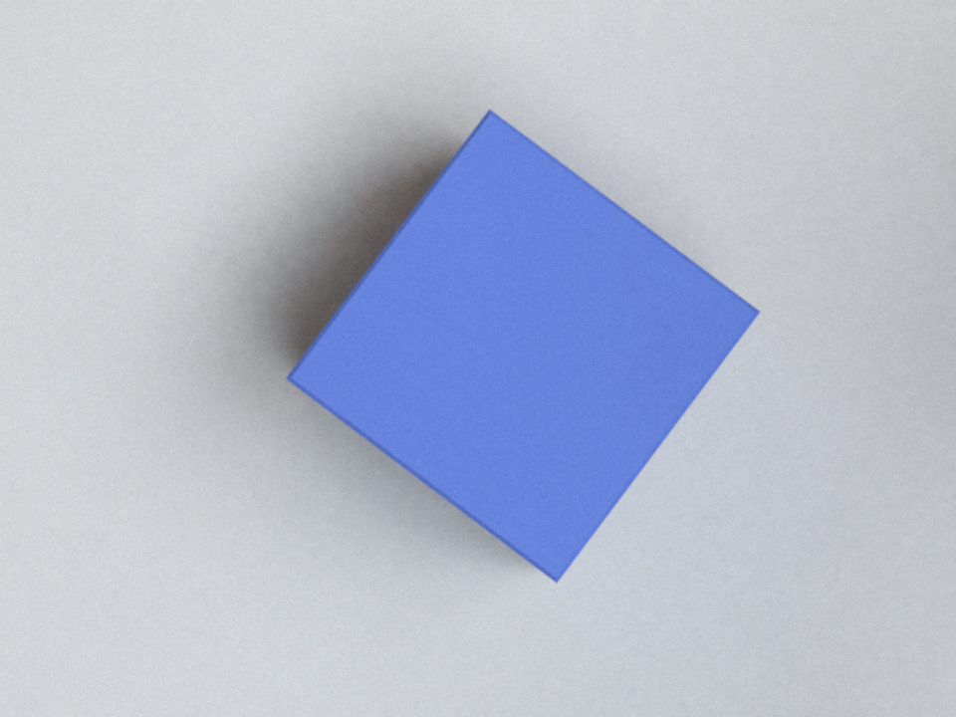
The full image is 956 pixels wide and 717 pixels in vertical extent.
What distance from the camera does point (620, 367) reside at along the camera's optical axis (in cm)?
44.0

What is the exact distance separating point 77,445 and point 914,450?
6.23 inches

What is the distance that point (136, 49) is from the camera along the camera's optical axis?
500 mm

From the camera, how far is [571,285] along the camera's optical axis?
441 millimetres

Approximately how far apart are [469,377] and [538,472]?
0.020 m

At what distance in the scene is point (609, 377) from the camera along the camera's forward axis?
1.444ft

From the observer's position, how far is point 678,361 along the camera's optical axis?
0.440 m

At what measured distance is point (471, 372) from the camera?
17.34 inches

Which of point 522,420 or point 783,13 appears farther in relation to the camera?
point 783,13

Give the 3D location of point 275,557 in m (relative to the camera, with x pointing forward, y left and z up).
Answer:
(0.496, 0.038, -0.037)

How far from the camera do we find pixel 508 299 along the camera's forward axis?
44.1cm

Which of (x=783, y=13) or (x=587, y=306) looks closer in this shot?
(x=587, y=306)

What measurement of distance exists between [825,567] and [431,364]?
0.099m

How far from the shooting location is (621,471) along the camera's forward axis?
0.440 meters

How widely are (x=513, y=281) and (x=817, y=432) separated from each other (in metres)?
0.085

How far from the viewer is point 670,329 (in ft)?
1.446

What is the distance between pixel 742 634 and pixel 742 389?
1.82 inches

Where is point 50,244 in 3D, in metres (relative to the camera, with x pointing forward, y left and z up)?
(0.499, 0.081, 0.022)

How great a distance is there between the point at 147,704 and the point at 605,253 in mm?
129

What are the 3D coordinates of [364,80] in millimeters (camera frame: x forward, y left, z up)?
(500, 21, 53)

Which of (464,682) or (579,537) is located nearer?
(579,537)
